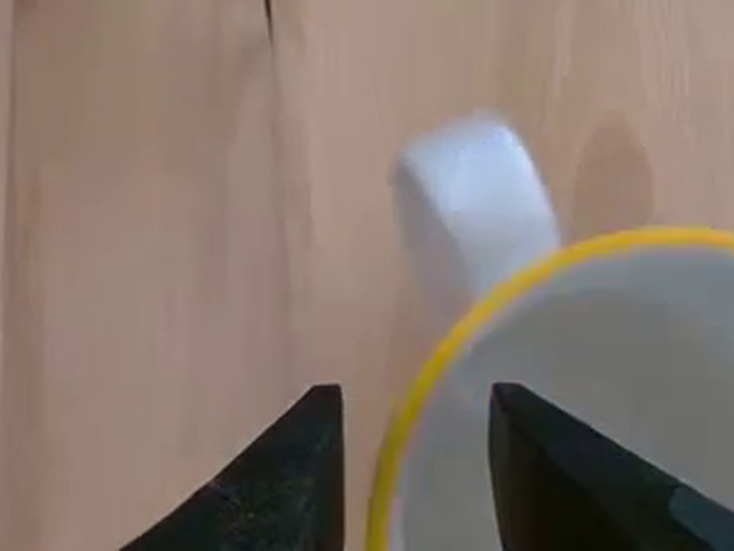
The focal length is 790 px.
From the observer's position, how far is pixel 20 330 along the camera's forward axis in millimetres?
253

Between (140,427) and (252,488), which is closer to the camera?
(252,488)

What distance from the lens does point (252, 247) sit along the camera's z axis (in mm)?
259

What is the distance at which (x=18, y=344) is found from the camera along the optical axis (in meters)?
0.252

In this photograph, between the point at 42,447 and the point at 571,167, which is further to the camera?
the point at 42,447

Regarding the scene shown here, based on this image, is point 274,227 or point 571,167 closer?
point 571,167

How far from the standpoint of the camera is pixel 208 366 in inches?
9.99

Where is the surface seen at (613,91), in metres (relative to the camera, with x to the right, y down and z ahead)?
(0.069, -0.051, 0.221)

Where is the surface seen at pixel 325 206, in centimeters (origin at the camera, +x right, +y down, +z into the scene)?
(-1.1, -1.9, 21.5)

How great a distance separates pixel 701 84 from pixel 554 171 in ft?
0.161

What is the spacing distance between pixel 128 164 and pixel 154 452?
94mm

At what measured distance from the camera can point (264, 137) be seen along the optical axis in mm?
263

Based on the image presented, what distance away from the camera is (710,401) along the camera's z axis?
0.494 feet

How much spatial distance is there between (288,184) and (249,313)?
0.189 feet

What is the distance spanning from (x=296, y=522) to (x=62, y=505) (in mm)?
209

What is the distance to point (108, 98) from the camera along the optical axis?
263 millimetres

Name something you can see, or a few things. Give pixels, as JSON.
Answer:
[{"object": "handle", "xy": [466, 201]}]

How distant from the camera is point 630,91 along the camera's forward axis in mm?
221
